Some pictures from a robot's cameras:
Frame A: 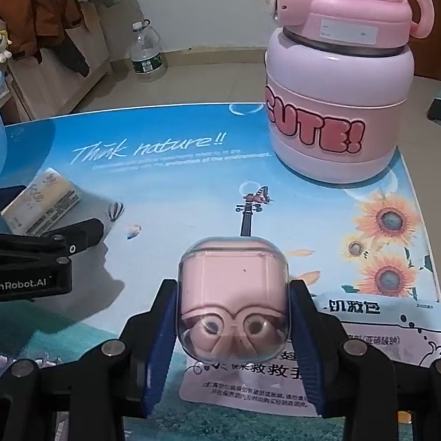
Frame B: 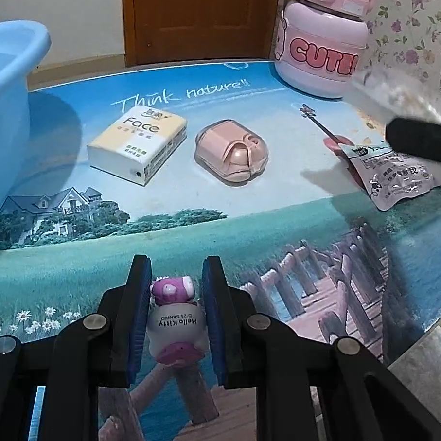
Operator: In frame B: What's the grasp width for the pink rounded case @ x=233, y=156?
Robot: 5.0 cm.
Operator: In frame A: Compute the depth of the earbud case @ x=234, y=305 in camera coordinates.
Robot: 10.1 cm.
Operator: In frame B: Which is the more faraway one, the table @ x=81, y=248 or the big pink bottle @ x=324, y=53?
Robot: The big pink bottle.
